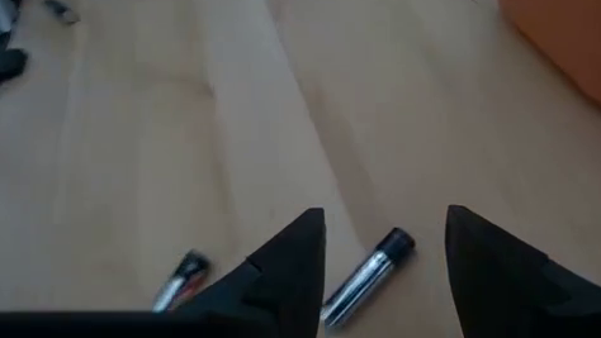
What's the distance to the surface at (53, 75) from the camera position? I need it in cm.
29.1 cm
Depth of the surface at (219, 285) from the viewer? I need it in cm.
6.8 cm
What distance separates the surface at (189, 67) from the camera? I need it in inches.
10.0 in
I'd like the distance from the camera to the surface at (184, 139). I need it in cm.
22.0 cm
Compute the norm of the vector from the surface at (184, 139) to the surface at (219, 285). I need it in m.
0.163 m
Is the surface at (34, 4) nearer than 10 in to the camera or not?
No
